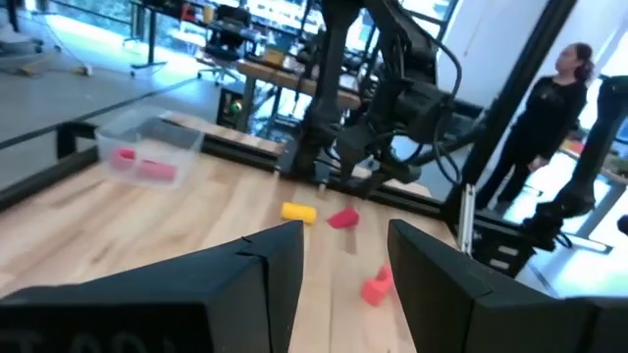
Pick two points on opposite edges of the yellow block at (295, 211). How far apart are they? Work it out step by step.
True span ≈ 6.4 cm
Opposite edges: (281, 209), (316, 216)
Span in pixels = sqrt((316 - 281)^2 + (216 - 209)^2) = 36 px
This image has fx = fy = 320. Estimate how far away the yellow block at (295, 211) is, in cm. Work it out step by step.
Distance from the camera = focal length * true span / span in pixels = 320 * 6.4 / 36 = 56.9 cm
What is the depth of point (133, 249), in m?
0.418
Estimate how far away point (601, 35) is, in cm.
368.5
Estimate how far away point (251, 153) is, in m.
0.758
